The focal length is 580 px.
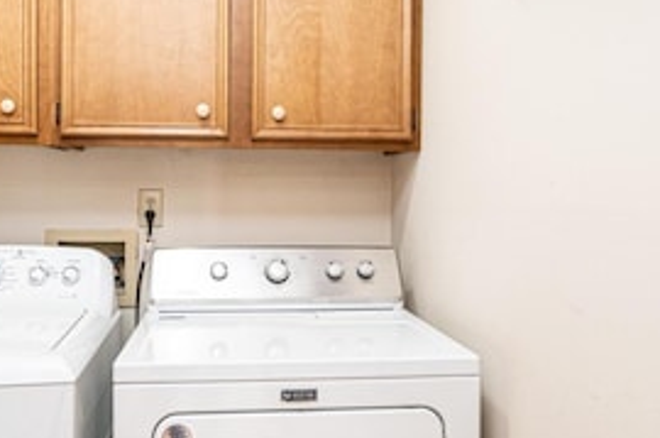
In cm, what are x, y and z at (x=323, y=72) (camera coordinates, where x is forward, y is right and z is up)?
(173, -3, 44)

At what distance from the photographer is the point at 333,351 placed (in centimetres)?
132

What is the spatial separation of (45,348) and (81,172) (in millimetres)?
891

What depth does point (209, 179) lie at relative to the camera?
6.47 ft

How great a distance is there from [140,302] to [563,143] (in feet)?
4.63

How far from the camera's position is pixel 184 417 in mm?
1170

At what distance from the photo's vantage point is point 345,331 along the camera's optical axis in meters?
1.55

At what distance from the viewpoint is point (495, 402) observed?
4.41ft

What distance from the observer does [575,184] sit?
3.47 feet

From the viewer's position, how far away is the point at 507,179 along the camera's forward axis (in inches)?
50.8

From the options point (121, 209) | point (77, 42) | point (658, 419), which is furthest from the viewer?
point (121, 209)

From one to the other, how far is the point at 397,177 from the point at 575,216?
102 cm

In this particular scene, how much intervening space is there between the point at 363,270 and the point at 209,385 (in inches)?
29.8

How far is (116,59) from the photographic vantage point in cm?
161

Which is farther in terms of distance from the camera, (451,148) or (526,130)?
(451,148)

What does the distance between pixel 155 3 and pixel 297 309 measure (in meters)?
0.98

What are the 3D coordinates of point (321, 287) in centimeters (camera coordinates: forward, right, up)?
(180, -4, -20)

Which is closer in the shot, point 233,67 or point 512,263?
point 512,263

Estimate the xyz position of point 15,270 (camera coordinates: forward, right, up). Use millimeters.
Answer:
(1629, -922, -147)

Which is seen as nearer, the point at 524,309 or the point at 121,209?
the point at 524,309

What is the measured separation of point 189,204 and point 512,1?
1193mm

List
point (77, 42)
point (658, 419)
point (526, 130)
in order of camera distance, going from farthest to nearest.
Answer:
point (77, 42) → point (526, 130) → point (658, 419)

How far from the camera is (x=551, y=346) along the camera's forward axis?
1.13 meters
